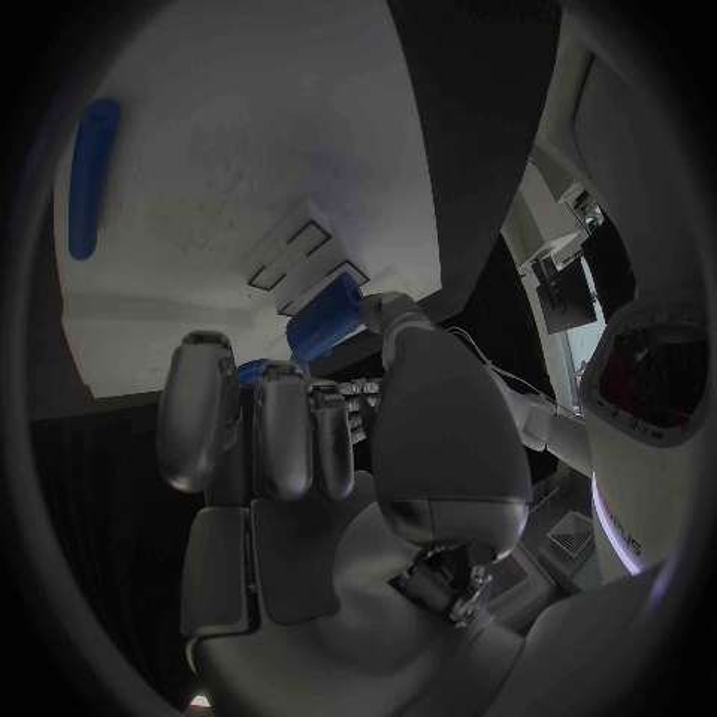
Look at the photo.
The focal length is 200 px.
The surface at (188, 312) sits 11.6 centimeters from the camera.
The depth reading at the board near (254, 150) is 5.8 centimeters.
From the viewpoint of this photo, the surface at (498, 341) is 112.1 centimeters away.
